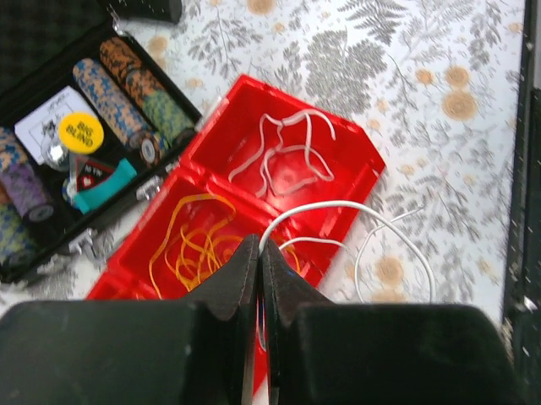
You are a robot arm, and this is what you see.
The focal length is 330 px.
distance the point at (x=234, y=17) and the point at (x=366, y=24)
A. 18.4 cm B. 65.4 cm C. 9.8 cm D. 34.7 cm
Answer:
A
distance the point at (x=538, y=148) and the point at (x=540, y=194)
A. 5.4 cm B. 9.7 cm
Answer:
A
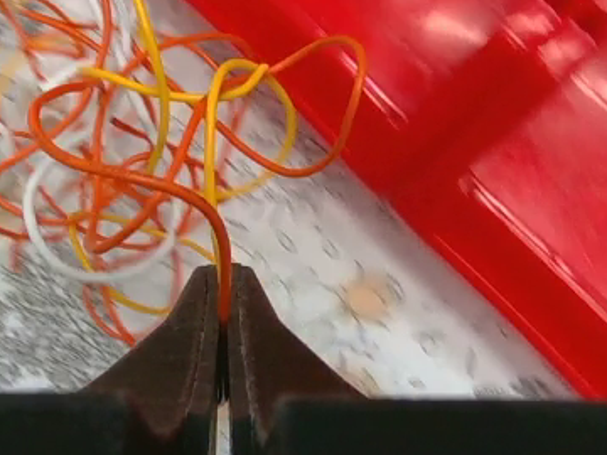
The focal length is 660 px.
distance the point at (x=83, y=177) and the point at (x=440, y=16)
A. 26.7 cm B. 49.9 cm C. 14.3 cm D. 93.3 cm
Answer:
C
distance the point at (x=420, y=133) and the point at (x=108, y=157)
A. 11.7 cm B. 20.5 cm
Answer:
A
